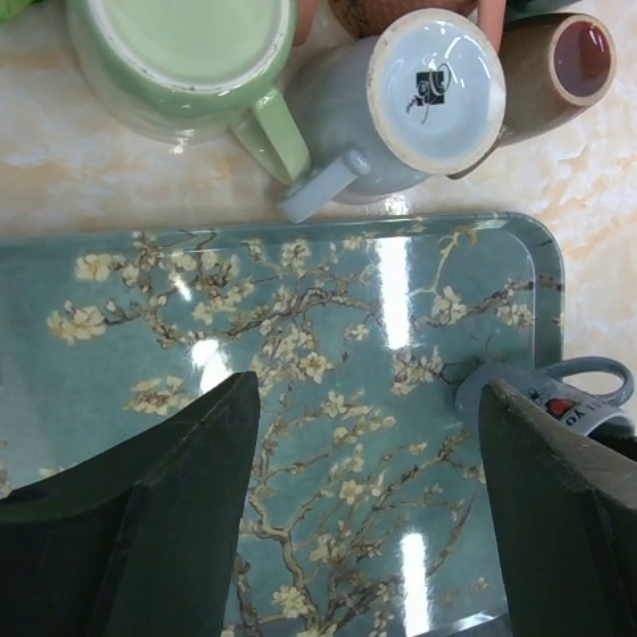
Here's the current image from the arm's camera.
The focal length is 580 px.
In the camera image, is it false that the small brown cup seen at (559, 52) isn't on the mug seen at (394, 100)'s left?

no

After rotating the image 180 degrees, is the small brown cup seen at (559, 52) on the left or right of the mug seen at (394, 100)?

left

